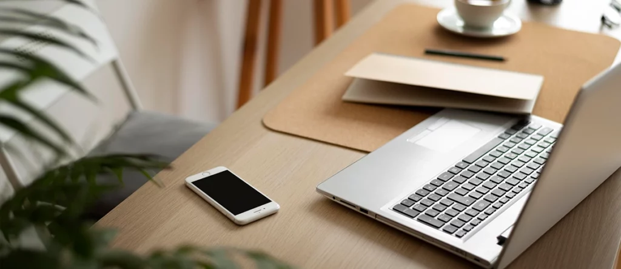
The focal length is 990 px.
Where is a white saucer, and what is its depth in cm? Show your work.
Location: (492, 31)
Endpoints: (438, 21), (520, 28)
Apparent size = sqrt((520 - 438)^2 + (28 - 21)^2) = 82 px
Physical size: about 15.9 cm
Depth = focal length * physical size / apparent size = 990 * 15.9 / 82 = 192.0 cm
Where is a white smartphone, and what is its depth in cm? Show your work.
Location: (231, 195)
Endpoints: (188, 177), (275, 212)
Apparent size = sqrt((275 - 188)^2 + (212 - 177)^2) = 94 px
Physical size: about 13.5 cm
Depth = focal length * physical size / apparent size = 990 * 13.5 / 94 = 142.2 cm
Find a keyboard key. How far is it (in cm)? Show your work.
Location: (483, 150)
Endpoints: (464, 161), (501, 138)
Apparent size = sqrt((501 - 464)^2 + (161 - 138)^2) = 44 px
Physical size: about 6.6 cm
Depth = focal length * physical size / apparent size = 990 * 6.6 / 44 = 148.5 cm
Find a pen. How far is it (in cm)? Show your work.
Location: (464, 54)
Endpoints: (424, 50), (504, 59)
Apparent size = sqrt((504 - 424)^2 + (59 - 50)^2) = 81 px
Physical size: about 14.5 cm
Depth = focal length * physical size / apparent size = 990 * 14.5 / 81 = 177.2 cm
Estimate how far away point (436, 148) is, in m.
1.503
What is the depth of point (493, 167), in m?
1.448
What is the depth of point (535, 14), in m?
1.989
